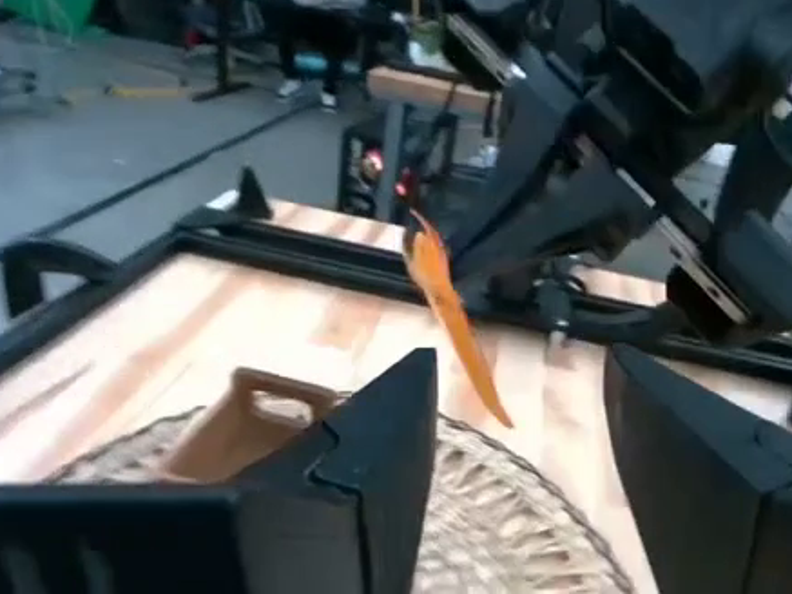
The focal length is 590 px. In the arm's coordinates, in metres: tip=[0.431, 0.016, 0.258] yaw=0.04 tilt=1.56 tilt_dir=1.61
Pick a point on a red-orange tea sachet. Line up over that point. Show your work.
Red-orange tea sachet: at (424, 258)
Spot straight below the gripper: below the picture
Offset right in the picture ~ -0.025 m
Offset up in the picture ~ 0.086 m
Picture right, in the arm's axes = (cos(yaw), sin(yaw)) = (cos(0.04), sin(0.04)) = (0.999, 0.040)
Picture up, in the arm's axes = (-sin(yaw), cos(yaw)) = (-0.040, 0.999)
Move = offset right * picture right + offset up * picture up = -0.025 * (0.999, 0.040) + 0.086 * (-0.040, 0.999) = (-0.028, 0.085) m
Goal = tip + move = (0.431, 0.016) + (-0.028, 0.085) = (0.403, 0.101) m
Distance to move = sqrt((-0.028)**2 + 0.085**2) = 0.089 m
Lined up before moving (within 0.02 m)? 0.089 >= 0.02, so no
